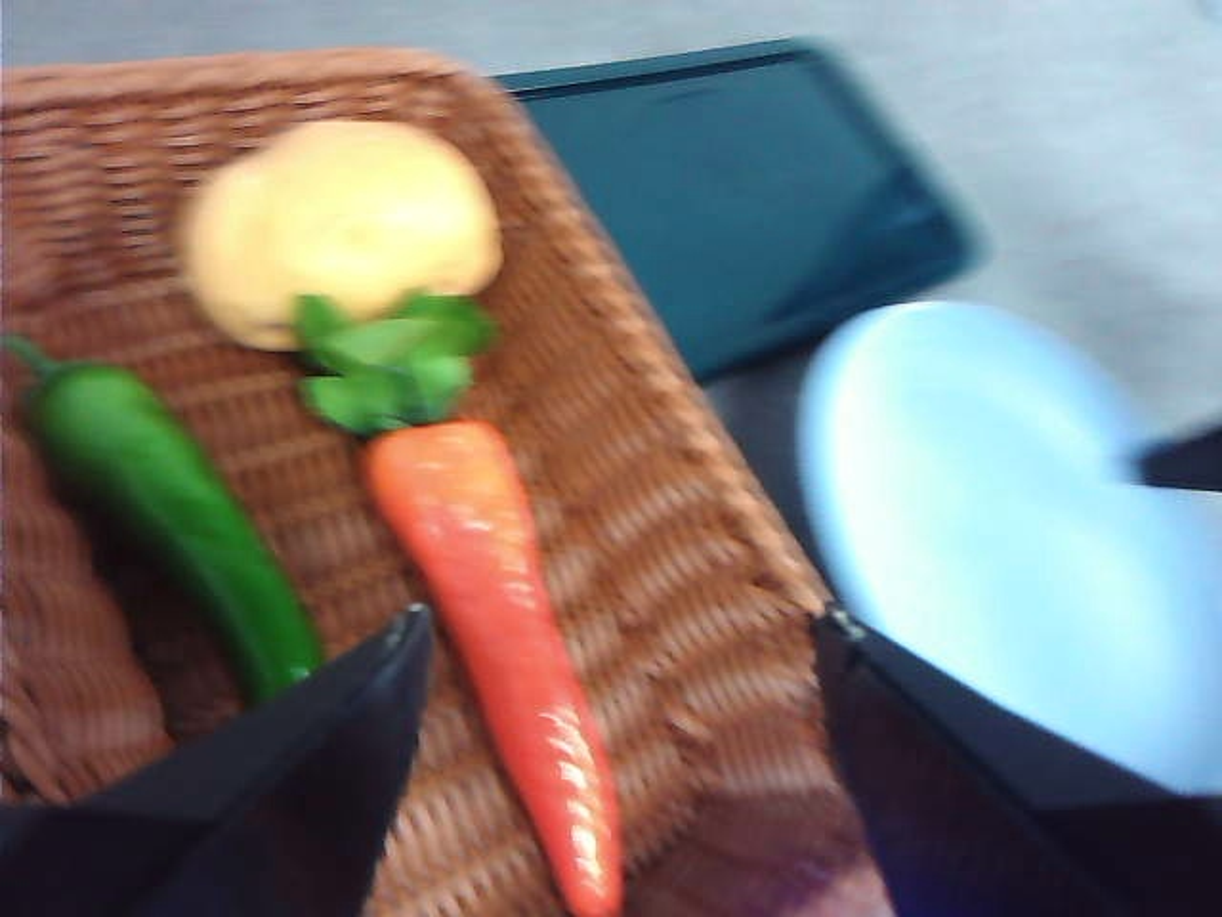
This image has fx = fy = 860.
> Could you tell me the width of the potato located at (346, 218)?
59 millimeters
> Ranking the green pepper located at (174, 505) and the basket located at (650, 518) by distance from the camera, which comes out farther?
the basket
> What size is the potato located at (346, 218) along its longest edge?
90 millimeters
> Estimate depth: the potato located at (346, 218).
241 millimeters
